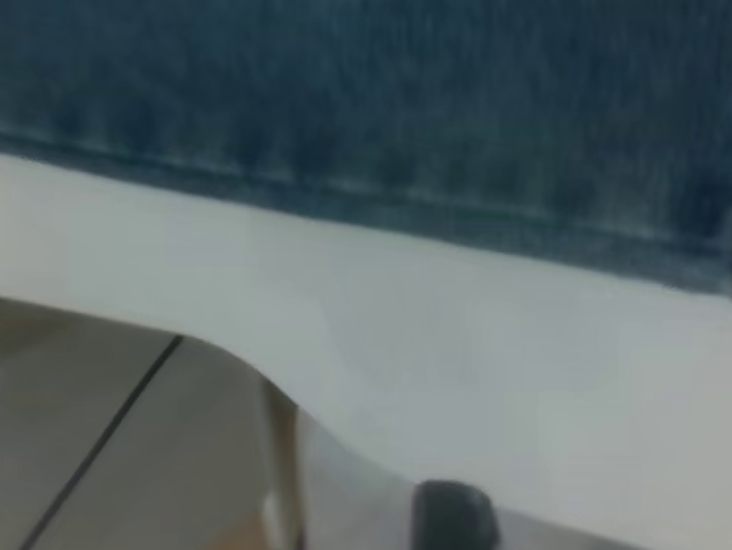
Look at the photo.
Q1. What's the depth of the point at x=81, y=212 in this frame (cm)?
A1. 28.7 centimetres.

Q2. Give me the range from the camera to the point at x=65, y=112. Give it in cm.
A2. 27.6 centimetres.

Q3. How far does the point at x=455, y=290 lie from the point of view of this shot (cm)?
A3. 23.5 centimetres.

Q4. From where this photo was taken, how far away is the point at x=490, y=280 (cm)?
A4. 23.0 centimetres.

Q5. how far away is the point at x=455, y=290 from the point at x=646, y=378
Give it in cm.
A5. 4.0 centimetres.

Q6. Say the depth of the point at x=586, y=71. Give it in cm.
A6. 20.5 centimetres.

